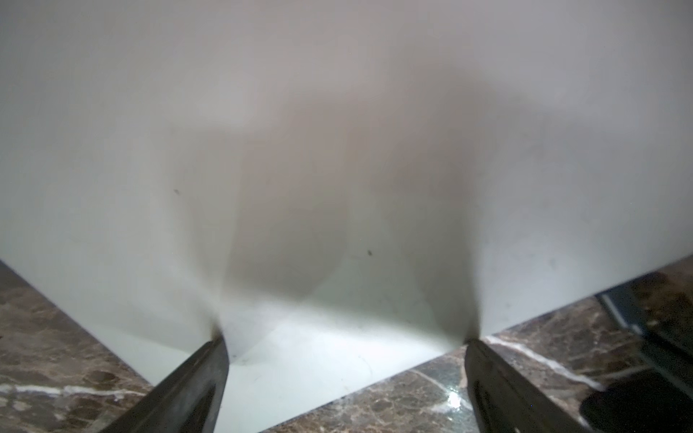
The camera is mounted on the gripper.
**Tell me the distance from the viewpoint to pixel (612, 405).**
11.5 centimeters

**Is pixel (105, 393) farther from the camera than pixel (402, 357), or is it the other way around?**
Pixel (105, 393)

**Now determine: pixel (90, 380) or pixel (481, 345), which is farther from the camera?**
Pixel (90, 380)

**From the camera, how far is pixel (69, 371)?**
12.2 centimeters

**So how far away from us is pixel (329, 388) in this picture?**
11.3 centimeters

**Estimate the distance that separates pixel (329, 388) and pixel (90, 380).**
12.4 centimeters

